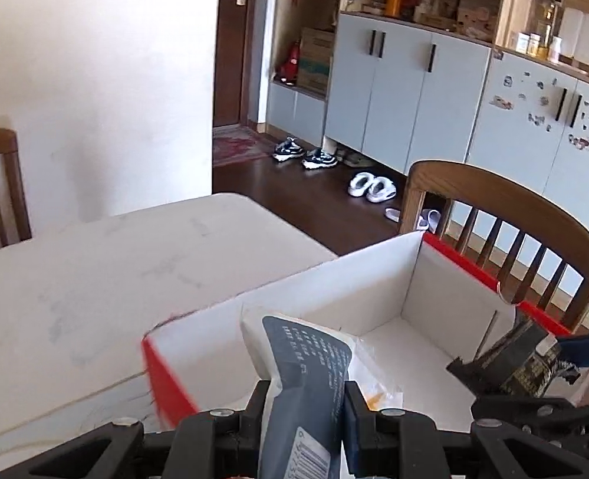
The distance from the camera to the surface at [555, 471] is 0.067 m.
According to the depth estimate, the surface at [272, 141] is 3.014 m from the camera.
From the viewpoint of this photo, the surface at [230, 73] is 2.992 m away.
